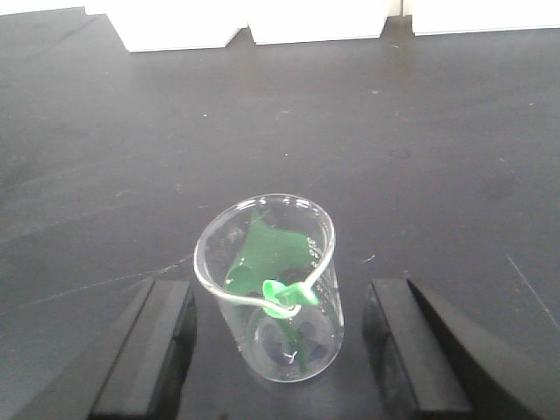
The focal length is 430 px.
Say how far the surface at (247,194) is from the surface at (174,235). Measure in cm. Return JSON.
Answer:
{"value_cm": 5.0}
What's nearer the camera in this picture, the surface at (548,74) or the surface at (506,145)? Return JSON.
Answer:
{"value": "surface at (506,145)"}
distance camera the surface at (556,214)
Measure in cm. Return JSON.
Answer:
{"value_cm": 21.2}
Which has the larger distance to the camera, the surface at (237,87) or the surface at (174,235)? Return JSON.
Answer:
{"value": "surface at (237,87)"}
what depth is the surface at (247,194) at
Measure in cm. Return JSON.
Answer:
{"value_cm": 26.7}
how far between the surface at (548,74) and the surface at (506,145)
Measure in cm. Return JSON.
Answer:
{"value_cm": 9.1}
